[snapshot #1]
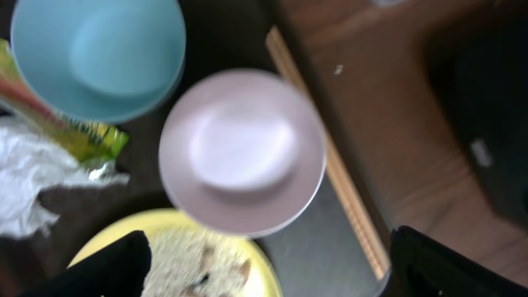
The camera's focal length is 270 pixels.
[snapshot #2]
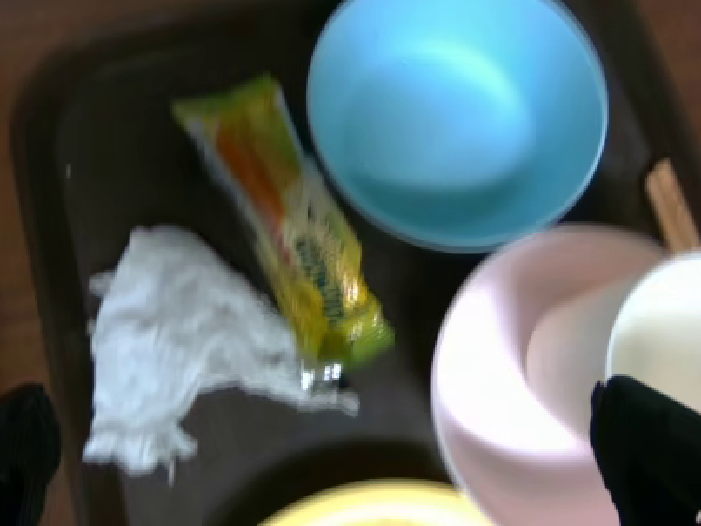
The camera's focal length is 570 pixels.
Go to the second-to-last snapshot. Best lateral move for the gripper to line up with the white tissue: left.
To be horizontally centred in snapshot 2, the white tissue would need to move right.
